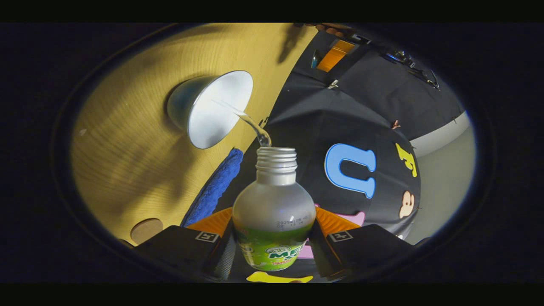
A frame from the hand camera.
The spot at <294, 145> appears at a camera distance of 58cm.
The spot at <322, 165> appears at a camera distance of 53cm.
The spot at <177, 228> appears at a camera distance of 6cm.
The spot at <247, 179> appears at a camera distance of 51cm.
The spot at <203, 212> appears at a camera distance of 27cm.
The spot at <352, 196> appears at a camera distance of 48cm.
